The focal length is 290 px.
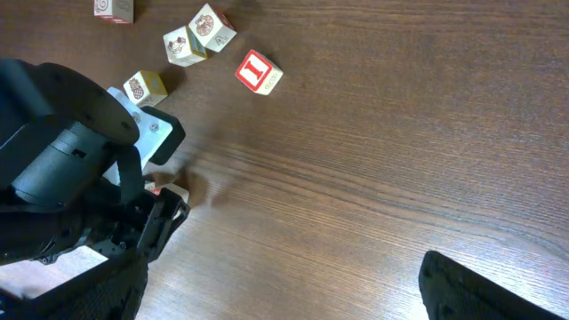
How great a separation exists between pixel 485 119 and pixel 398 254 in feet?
0.475

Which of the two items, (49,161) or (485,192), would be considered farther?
(485,192)

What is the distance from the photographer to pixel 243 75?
28.2 centimetres

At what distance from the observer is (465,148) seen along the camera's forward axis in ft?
0.822

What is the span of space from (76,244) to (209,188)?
0.157 m

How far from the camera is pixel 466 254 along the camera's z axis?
0.259m

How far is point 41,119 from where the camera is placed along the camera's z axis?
0.411 feet

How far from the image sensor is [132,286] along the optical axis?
0.283 ft

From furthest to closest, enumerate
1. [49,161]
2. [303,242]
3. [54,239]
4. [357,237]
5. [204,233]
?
1. [204,233]
2. [303,242]
3. [357,237]
4. [54,239]
5. [49,161]

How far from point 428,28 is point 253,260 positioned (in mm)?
295

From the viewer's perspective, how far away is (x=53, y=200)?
15.4cm

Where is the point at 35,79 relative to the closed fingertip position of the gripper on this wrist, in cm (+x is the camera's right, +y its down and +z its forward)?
(-11.2, -7.1, 3.5)

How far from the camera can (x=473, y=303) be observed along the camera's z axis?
6.9 cm

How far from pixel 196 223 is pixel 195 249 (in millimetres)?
34

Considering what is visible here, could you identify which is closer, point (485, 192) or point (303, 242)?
point (485, 192)

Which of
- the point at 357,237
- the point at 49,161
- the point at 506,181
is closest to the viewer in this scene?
the point at 49,161

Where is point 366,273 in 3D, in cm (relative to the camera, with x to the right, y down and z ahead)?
(8.6, 11.6, 29.2)

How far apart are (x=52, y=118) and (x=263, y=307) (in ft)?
0.977

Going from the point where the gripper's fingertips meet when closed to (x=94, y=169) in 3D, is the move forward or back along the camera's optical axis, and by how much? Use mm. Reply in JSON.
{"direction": "forward", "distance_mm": 60}

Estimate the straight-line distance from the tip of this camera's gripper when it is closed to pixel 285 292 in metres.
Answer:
0.261

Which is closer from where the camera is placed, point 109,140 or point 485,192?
point 109,140

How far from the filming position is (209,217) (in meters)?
0.351

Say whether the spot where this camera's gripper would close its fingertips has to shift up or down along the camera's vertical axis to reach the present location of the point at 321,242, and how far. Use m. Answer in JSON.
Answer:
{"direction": "down", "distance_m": 0.053}

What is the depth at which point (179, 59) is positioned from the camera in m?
0.308

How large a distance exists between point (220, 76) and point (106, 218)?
0.610 feet

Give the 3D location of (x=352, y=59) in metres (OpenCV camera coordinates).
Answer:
(0.067, -0.095, 0.275)

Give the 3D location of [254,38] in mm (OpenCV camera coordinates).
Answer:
(-29, -128, 306)
